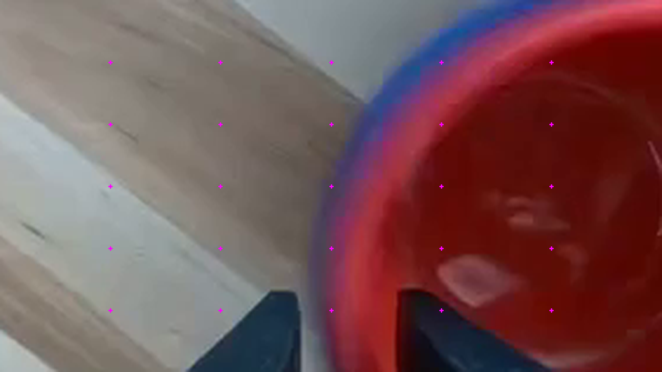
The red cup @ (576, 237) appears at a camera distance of 15.0 centimeters.
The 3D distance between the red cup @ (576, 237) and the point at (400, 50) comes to 4.9 centimeters.
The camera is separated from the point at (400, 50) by 14.9 centimeters.
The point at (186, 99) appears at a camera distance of 15.2 centimeters.
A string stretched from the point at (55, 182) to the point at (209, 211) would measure 3.3 centimeters.
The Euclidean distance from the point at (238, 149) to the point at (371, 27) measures 3.6 centimeters.
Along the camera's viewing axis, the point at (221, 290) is 16.0 centimeters out.
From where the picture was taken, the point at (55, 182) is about 15.6 centimeters away.
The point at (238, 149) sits 15.4 centimeters from the camera.
